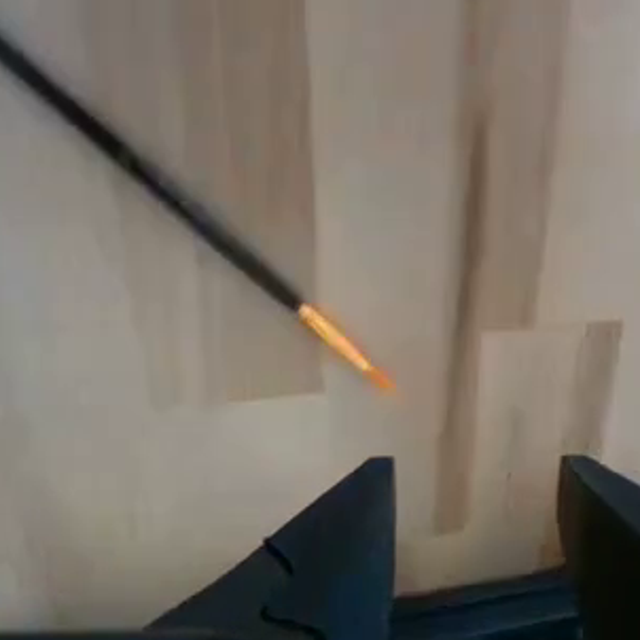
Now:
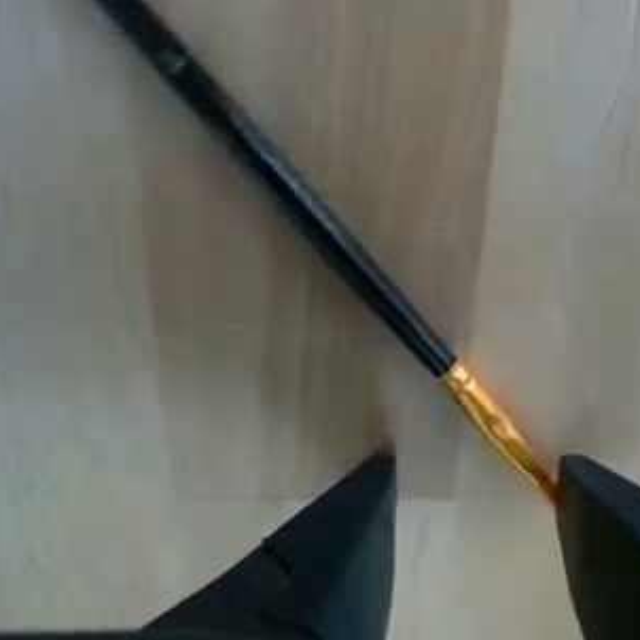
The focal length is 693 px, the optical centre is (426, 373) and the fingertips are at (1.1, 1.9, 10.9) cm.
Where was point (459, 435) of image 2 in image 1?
[322, 352]
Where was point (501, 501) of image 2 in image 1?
[353, 391]
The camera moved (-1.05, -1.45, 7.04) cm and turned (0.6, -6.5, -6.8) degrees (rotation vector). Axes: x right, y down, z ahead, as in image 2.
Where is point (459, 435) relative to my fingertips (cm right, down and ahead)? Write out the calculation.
In image 1: (322, 352)
Lens distortion: small
Corrected for the turn = (322, 352) rotated by (-0.6, 6.5, 6.8) degrees = (404, 352)
Shift in y = 352 − 435 = -83 px
Pixels from centre = 352 − 373 = -21 px
Depth = (focal length × move down − pixels from centre × move ahead) ÷ shift = (693 × (-1.45) − (-21) × 7.04) ÷ (-83) = (-1004.85 − (-147.84)) ÷ (-83) = -857.01 ÷ (-83) = 10.3 cm
Right of the camera = (x − centre x) × depth ÷ focal length = (459 − 426) × 10.3 ÷ 693 = 0.5 cm
Down from the camera = (y − centre y) × depth ÷ focal length = (435 − 373) × 10.3 ÷ 693 = 0.9 cm
Offset = (right, down, depth) − fingertips = (0.5, 0.9, 10.3) − (1.1, 1.9, 10.9) = (-0.6, -1.0, -0.6) cm
Would the fingertips close on that exact spot? maybe
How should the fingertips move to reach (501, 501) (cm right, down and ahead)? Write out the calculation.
In image 1: (353, 391)
Lens distortion: small
Corrected for the turn = (353, 391) rotated by (-0.6, 6.5, 6.8) degrees = (430, 394)
Shift in y = 394 − 501 = -107 px
Pixels from centre = 394 − 373 = 21 px
Depth = (focal length × move down − pixels from centre × move ahead) ÷ shift = (693 × (-1.45) − 21 × 7.04) ÷ (-107) = (-1004.85 − 147.84) ÷ (-107) = -1152.69 ÷ (-107) = 10.8 cm
Right of the camera = (x − centre x) × depth ÷ focal length = (501 − 426) × 10.8 ÷ 693 = 1.2 cm
Down from the camera = (y − centre y) × depth ÷ focal length = (501 − 373) × 10.8 ÷ 693 = 2.0 cm
Offset = (right, down, depth) − fingertips = (1.2, 2.0, 10.8) − (1.1, 1.9, 10.9) = (0.1, 0.1, -0.1) cm
Would the fingertips close on that exact spot? yes
